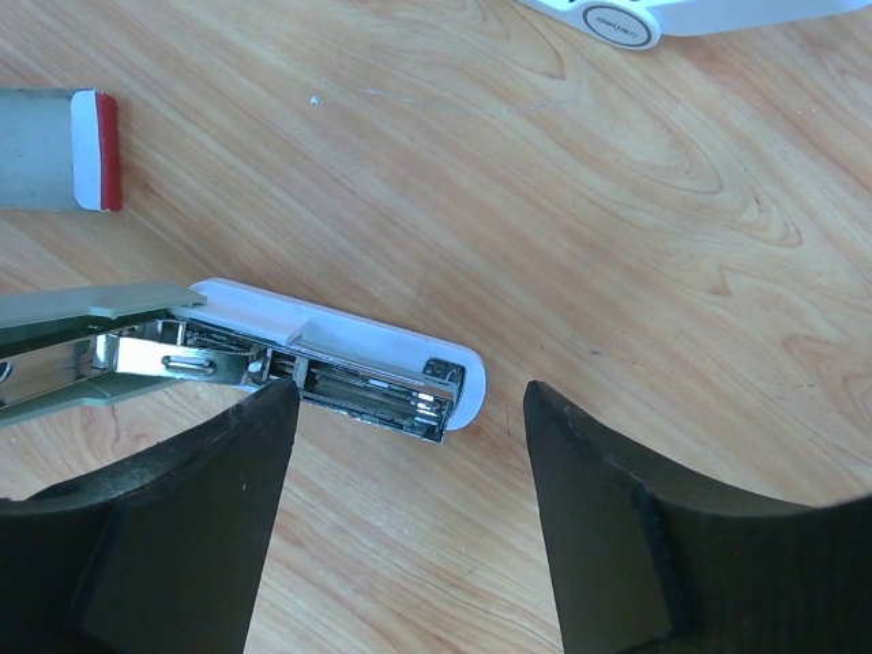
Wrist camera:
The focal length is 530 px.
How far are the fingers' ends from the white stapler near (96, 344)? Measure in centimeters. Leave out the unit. 8.3
